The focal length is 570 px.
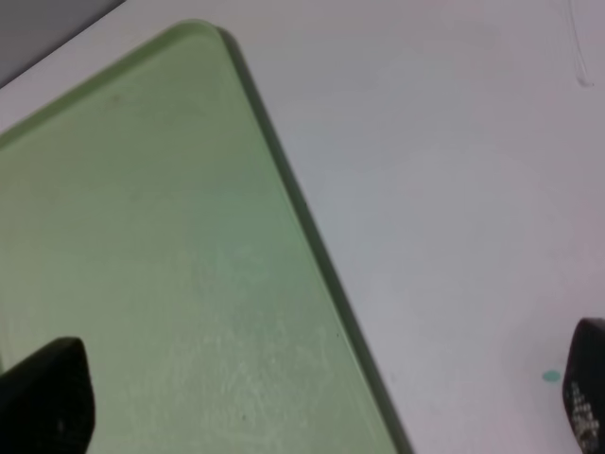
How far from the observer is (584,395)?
0.092m

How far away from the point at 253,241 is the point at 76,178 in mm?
169

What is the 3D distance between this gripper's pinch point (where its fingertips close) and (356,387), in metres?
0.233

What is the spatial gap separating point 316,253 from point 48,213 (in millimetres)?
230

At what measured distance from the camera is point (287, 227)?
38.7 centimetres

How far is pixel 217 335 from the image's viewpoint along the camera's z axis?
1.264 ft

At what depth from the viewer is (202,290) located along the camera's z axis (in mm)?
397

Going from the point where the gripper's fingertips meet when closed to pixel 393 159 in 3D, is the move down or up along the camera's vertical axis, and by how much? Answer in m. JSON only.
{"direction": "up", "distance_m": 0.077}

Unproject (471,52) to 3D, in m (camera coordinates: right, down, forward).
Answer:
(0.105, -0.114, 0.370)

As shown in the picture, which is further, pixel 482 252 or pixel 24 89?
pixel 24 89

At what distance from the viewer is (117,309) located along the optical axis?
417mm

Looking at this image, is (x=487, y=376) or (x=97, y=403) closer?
(x=97, y=403)

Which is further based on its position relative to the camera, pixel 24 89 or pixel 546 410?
pixel 24 89

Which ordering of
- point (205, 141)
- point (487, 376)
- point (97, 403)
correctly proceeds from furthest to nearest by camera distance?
point (205, 141), point (487, 376), point (97, 403)

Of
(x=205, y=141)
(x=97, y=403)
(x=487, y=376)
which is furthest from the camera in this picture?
(x=205, y=141)

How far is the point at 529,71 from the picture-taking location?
35.3cm

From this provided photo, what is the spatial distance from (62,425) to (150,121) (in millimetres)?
387

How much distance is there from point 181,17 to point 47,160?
0.525ft

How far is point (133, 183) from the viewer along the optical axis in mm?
439

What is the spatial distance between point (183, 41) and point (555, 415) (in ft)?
1.383

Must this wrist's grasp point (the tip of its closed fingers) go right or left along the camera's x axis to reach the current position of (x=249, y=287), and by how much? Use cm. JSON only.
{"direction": "left", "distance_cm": 4.3}

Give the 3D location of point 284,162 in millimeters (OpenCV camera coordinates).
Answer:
(-16, -48, 399)

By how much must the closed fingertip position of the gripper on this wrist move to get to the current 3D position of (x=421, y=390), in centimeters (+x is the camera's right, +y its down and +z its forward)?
(6.3, 6.2, 21.1)

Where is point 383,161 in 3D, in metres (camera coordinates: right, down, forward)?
(0.050, -0.046, 0.375)

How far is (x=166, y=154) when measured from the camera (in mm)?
434

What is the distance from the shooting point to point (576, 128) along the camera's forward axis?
13.37 inches

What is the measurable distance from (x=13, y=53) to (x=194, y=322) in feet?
0.995
